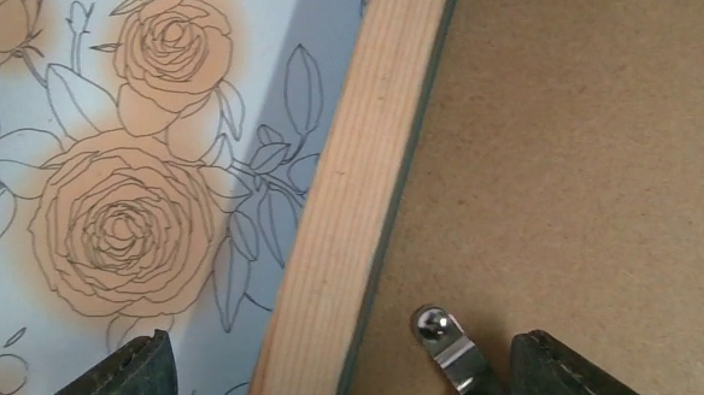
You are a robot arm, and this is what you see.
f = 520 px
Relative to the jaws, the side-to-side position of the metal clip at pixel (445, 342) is 0.8 in to the right.
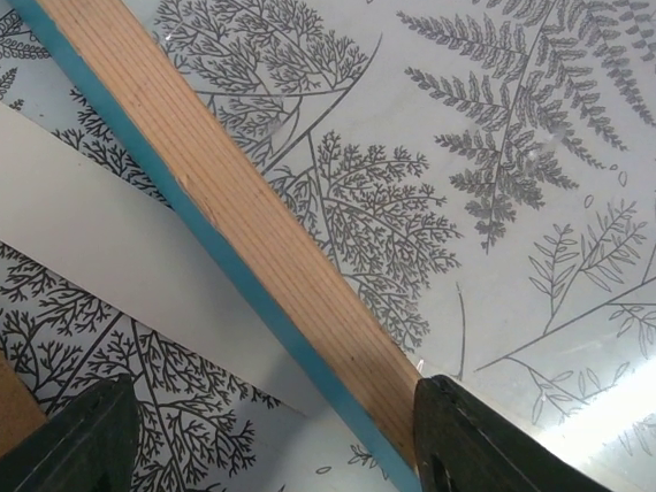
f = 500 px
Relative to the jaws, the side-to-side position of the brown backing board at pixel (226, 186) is 0.4 in to the left.
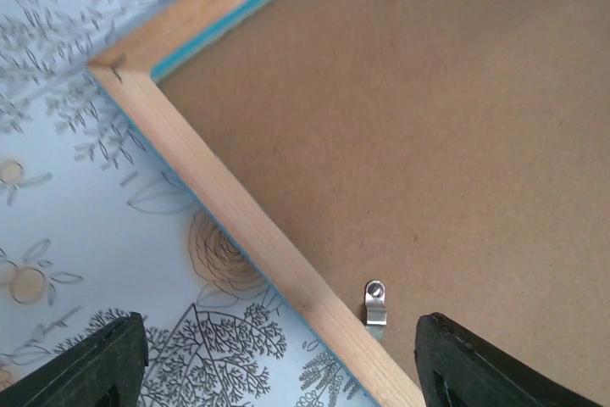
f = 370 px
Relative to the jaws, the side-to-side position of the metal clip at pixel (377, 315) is 1.5 in to the right.
